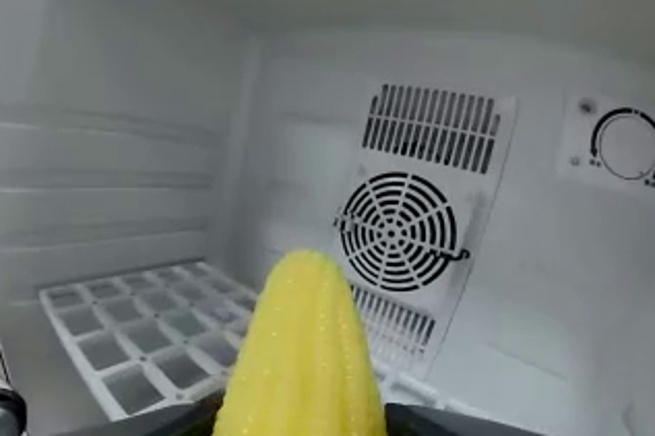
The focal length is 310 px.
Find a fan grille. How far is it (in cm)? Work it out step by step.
Location: (397, 230)
Opposite edges: (361, 183), (433, 279)
Size in pixels = √((433 − 361)² + (279 − 183)²) = 120 px
Real size ≈ 9.0 cm
Distance = focal length × real size ÷ size in pixels = 310 × 9.0 ÷ 120 = 23.2 cm
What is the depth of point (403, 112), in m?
0.21
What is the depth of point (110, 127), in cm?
20.0
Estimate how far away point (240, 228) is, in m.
0.31
